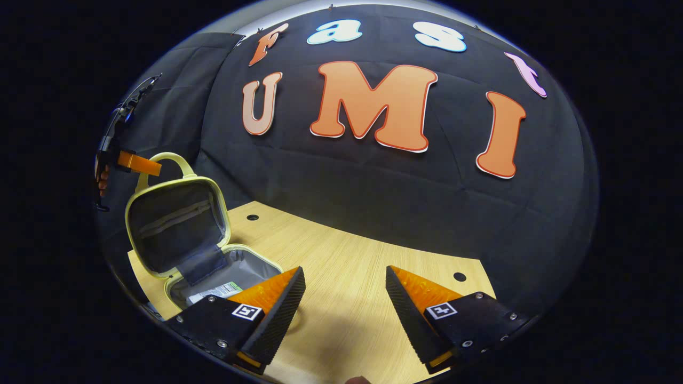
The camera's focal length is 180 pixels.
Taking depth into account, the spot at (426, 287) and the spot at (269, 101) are 77.0 cm apart.
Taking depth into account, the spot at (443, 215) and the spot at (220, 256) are 66.2 cm apart.
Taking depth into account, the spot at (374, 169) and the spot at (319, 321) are 49.4 cm apart.
